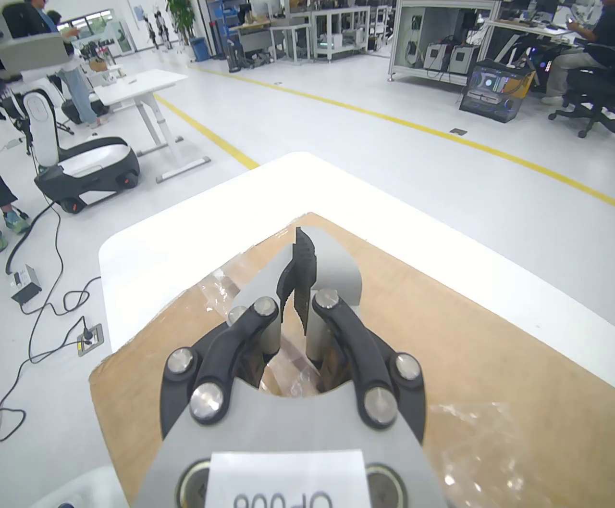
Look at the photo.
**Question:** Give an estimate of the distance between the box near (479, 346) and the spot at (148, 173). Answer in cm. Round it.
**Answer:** 240 centimeters

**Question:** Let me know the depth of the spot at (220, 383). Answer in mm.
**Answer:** 60 millimeters

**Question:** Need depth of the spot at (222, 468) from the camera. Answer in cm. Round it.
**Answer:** 4 centimeters

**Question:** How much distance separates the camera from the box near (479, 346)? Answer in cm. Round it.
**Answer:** 14 centimeters

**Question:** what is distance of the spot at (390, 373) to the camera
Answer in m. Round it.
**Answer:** 0.07 meters

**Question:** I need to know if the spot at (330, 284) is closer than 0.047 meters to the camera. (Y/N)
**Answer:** N

